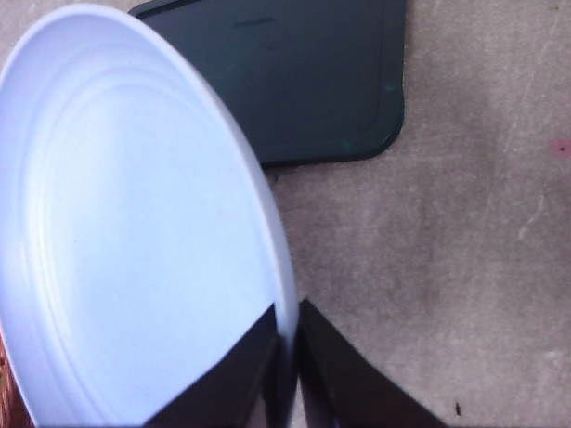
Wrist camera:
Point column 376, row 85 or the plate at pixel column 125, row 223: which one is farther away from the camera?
point column 376, row 85
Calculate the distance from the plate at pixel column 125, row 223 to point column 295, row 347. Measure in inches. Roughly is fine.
4 inches
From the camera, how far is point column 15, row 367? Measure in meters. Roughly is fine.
0.21 meters
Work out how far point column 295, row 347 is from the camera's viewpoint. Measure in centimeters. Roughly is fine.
10 centimeters
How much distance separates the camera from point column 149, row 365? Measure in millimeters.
185 millimeters
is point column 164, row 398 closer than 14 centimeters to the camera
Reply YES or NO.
NO
